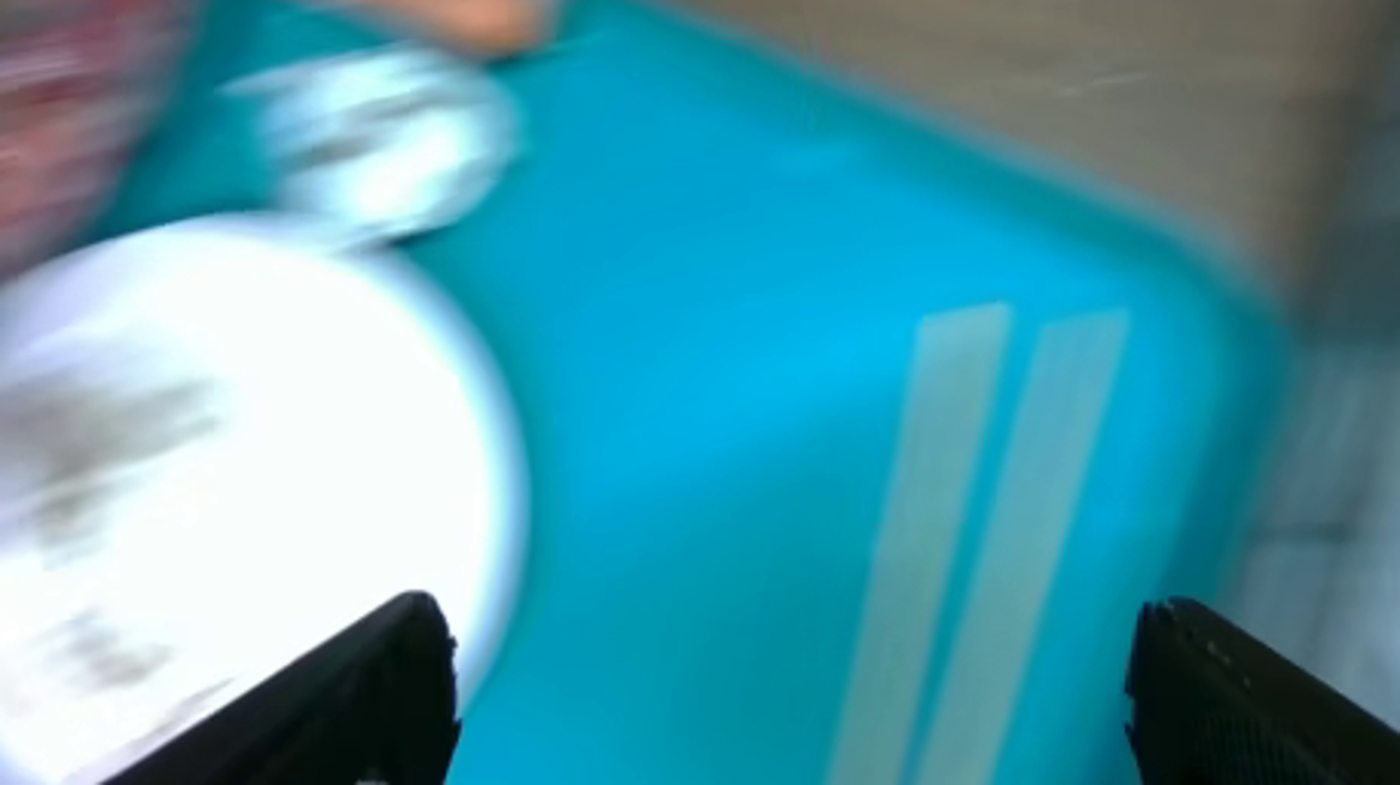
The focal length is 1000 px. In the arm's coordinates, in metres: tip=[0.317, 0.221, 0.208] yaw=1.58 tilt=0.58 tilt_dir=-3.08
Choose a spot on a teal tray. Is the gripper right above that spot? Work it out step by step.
Teal tray: pixel (900, 380)
Where the gripper would land: (818, 502)
Error right in the image ≈ 0.025 m
Error up in the image ≈ 0.038 m
Image right, in the arm's axes = (cos(yaw), sin(yaw)) = (cos(1.58), sin(1.58)) = (-0.009, 1.000)
Image up, in the arm's axes = (-sin(yaw), cos(yaw)) = (-1.000, -0.009)
Move = error right * image right + error up * image up = 0.025 * (-0.009, 1.000) + 0.038 * (-1.000, -0.009) = (-0.038, 0.025) m
Goal = tip + move = (0.317, 0.221) + (-0.038, 0.025) = (0.279, 0.246) m
Distance to move = sqrt((-0.038)^2 + 0.025^2) = 0.045 m
Lined up (within 0.02 m)? 0.045 >= 0.02, so no
